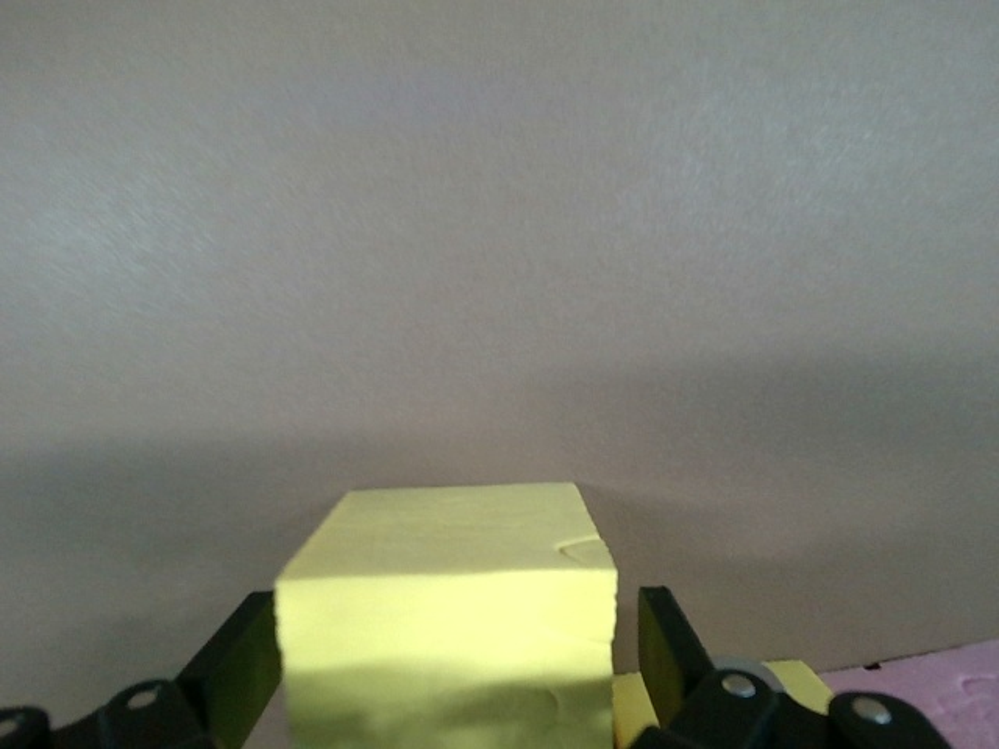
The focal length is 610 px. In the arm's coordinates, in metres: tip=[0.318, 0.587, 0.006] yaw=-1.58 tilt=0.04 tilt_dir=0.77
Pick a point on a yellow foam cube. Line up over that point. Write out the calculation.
Yellow foam cube: pixel (447, 618)
Where the gripper would land: (463, 596)
Gap right in the image ≈ 0.001 m
Gap up in the image ≈ 0.020 m, ignoring height (the point only appears below the landing spot because of the viewpoint)
Image right, in the arm's axes = (cos(yaw), sin(yaw)) = (cos(-1.58), sin(-1.58)) = (-0.009, -1.000)
Image up, in the arm's axes = (-sin(yaw), cos(yaw)) = (1.000, -0.009)
Move = gap right * image right + gap up * image up = 0.001 * (-0.009, -1.000) + 0.020 * (1.000, -0.009) = (0.020, -0.001) m
Goal = tip + move = (0.318, 0.587) + (0.020, -0.001) = (0.338, 0.586) m
Length of the move = sqrt(0.020^2 + (-0.001)^2) = 0.02002 m
Lined up before the move (within 0.02 m)? 0.02002 >= 0.02, so no
